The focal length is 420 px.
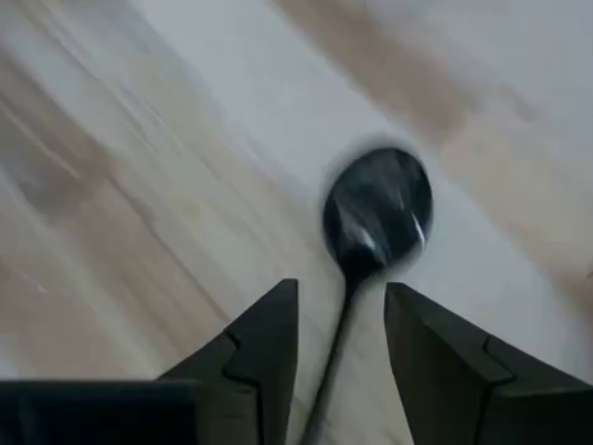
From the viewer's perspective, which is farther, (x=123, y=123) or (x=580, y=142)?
(x=123, y=123)

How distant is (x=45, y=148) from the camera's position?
178mm

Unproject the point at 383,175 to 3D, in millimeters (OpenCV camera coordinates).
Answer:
(32, -17, 152)

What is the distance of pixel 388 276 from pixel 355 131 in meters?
0.058

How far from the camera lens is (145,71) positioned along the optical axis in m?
0.178

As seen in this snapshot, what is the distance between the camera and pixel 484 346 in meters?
0.069

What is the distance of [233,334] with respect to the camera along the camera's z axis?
0.073 m

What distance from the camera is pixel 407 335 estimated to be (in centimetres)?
8.6

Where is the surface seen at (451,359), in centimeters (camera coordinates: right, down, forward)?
(2.5, 2.2, 6.7)

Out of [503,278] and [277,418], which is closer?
[277,418]

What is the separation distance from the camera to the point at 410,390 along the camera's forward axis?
0.085 m

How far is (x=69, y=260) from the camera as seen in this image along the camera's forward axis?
16.9 centimetres

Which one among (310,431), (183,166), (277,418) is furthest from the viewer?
(183,166)

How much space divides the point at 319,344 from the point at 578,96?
0.450ft

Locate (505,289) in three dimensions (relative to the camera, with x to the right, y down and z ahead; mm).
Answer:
(76, 24, 149)

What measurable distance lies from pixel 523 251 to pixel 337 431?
0.094 meters

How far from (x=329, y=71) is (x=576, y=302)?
128 mm

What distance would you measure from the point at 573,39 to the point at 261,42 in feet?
0.408

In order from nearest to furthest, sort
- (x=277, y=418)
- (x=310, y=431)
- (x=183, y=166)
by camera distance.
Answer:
(x=277, y=418), (x=310, y=431), (x=183, y=166)

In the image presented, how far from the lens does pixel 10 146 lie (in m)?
0.180

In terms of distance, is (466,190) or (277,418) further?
(466,190)

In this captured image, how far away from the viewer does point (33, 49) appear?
186mm

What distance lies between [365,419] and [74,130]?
0.540 feet
